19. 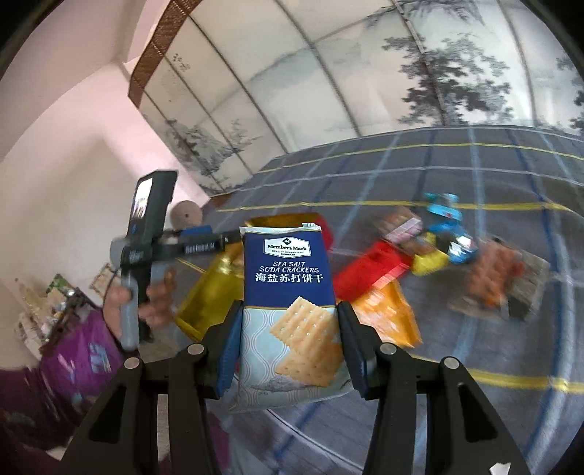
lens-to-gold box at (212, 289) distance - 37.3 cm
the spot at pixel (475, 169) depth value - 26.7 cm
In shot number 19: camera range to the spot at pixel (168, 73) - 118.3 cm
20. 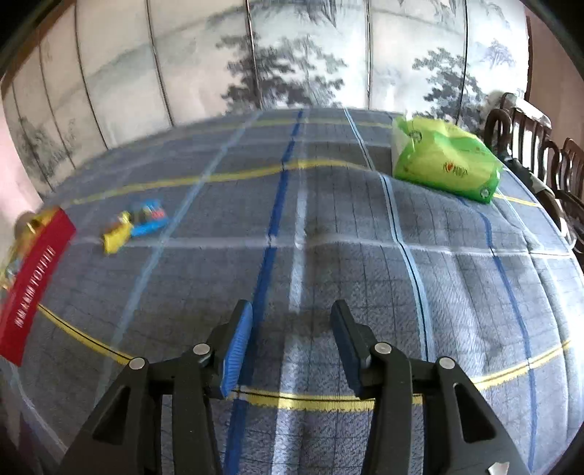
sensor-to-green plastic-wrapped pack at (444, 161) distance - 18.0 cm
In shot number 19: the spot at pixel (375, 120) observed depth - 92.9 cm
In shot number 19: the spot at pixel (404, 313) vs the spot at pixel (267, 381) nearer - The spot at pixel (267, 381)
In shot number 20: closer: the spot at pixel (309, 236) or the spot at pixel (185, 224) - The spot at pixel (309, 236)
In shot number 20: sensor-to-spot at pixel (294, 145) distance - 29.8 cm
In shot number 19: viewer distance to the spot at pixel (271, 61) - 89.1 cm
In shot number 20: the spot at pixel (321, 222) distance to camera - 18.1 cm
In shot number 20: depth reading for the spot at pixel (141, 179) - 29.1 cm
